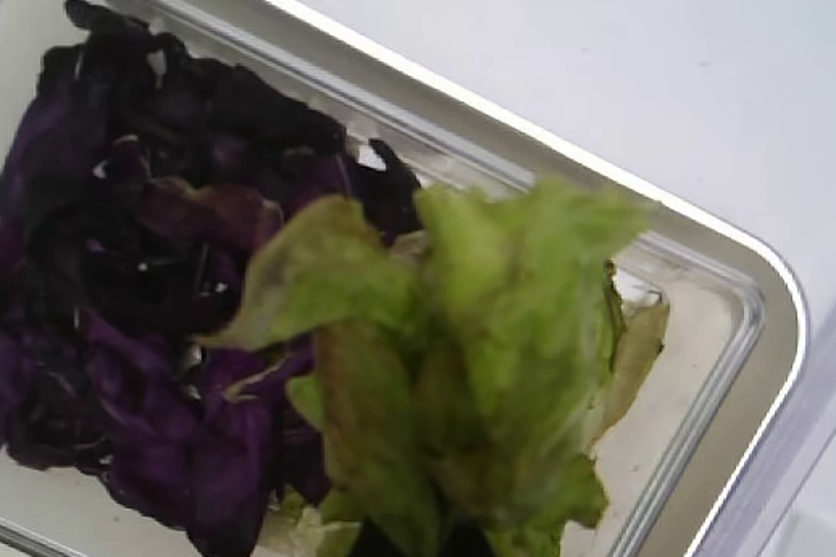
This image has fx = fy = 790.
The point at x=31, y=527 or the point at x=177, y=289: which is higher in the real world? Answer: the point at x=177, y=289
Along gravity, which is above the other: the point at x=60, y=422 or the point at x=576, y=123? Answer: the point at x=60, y=422
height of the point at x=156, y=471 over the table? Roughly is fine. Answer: around 2 cm
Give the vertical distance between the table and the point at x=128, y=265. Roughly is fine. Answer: around 3 cm
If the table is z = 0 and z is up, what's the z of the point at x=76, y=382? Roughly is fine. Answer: around 3 cm
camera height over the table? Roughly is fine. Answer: around 23 cm
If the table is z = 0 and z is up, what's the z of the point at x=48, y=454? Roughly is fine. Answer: around 3 cm
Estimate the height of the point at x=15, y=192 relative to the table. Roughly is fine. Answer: around 3 cm
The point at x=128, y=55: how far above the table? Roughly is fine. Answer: around 2 cm
